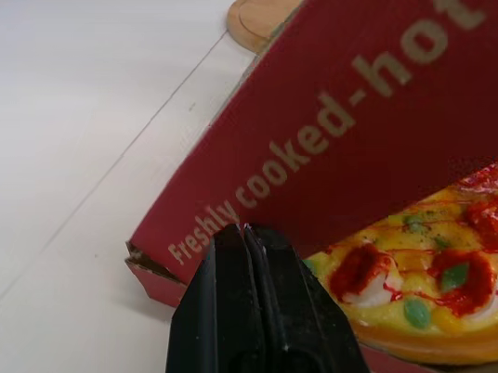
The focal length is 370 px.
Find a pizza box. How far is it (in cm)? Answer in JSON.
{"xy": [370, 108], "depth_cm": 7.3}
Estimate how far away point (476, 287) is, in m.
0.15
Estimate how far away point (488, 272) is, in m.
0.15
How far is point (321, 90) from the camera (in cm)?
7.5
